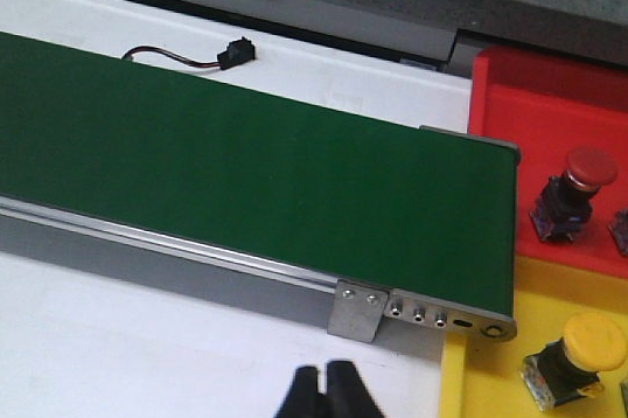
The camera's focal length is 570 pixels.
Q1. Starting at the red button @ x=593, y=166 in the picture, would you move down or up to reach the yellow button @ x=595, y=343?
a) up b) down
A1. b) down

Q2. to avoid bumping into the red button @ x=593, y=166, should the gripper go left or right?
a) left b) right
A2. a) left

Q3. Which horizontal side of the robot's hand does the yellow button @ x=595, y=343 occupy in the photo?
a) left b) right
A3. b) right

